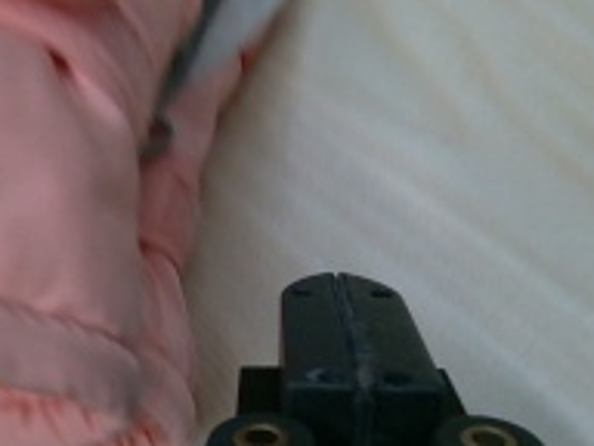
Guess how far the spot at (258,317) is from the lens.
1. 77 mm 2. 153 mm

2. 153 mm

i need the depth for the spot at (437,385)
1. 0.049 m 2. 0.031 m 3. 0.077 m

3. 0.077 m

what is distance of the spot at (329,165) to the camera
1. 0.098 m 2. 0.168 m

2. 0.168 m

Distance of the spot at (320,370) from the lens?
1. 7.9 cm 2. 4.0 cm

1. 7.9 cm

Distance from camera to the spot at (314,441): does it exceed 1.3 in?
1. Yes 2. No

1. Yes

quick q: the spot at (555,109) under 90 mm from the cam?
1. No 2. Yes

1. No

